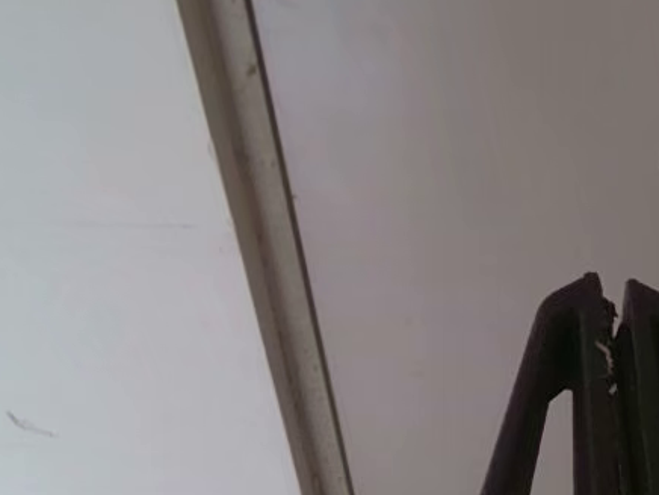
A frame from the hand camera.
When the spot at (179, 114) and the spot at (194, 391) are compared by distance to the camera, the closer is the spot at (179, 114).
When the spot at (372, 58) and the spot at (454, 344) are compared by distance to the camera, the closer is the spot at (372, 58).
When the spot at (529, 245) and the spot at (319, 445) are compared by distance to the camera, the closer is the spot at (529, 245).
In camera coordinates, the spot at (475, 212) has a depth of 69.0 cm.
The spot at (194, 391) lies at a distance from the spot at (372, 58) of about 32.1 cm.
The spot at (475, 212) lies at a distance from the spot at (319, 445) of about 28.3 cm.
